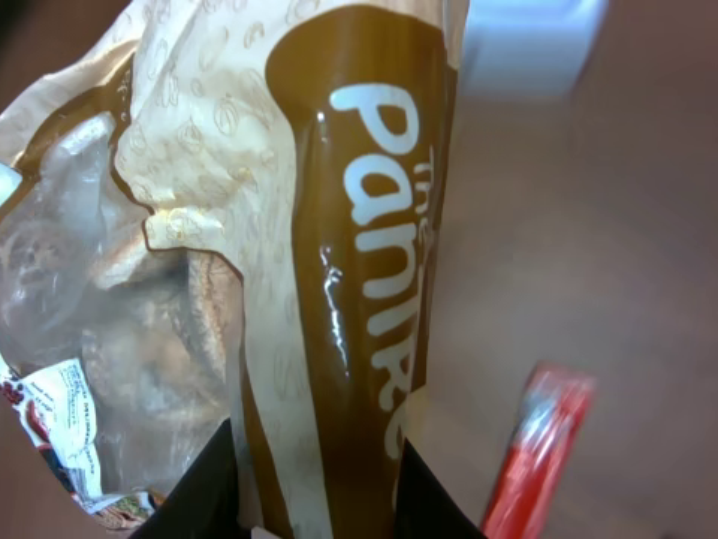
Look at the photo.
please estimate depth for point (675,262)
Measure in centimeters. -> 30.0 cm
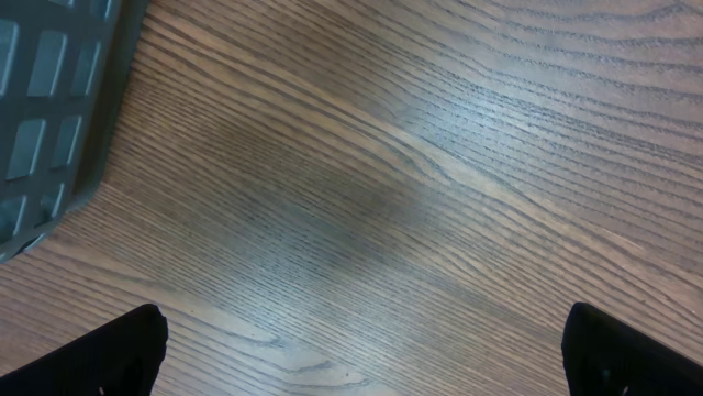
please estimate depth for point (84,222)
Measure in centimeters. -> 23.1 cm
